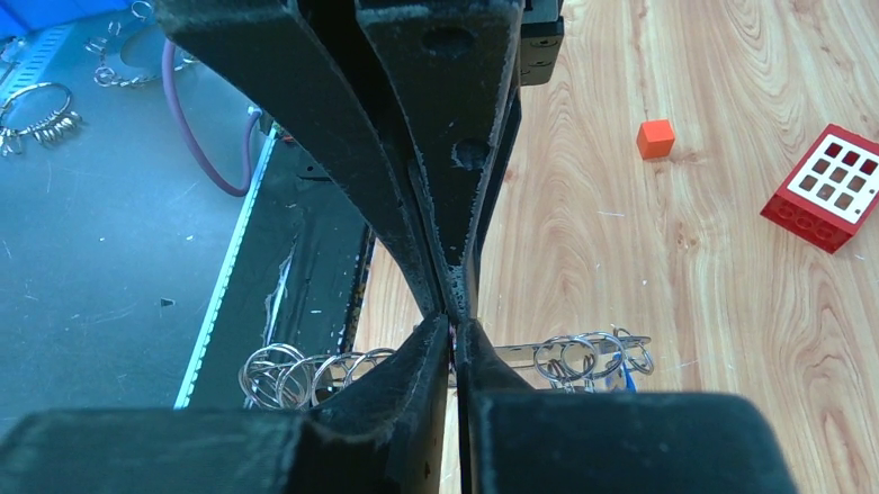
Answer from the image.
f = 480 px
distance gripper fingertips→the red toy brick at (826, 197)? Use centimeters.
Around 37.8 cm.
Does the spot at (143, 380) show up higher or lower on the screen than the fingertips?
Lower.
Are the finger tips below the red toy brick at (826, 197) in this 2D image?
Yes.
